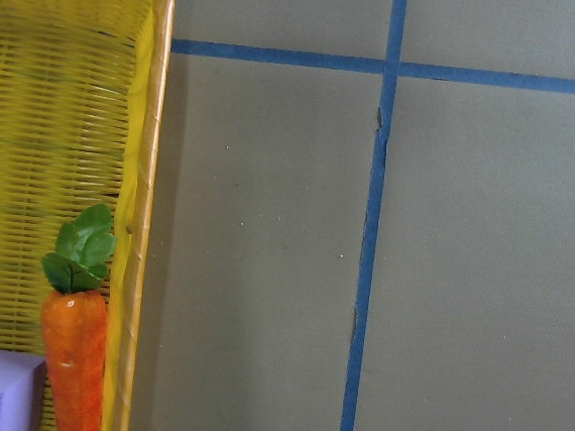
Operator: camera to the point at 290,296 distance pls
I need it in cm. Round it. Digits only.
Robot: 35
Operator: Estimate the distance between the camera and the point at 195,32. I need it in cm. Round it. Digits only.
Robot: 34
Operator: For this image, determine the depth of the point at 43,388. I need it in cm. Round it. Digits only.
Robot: 34
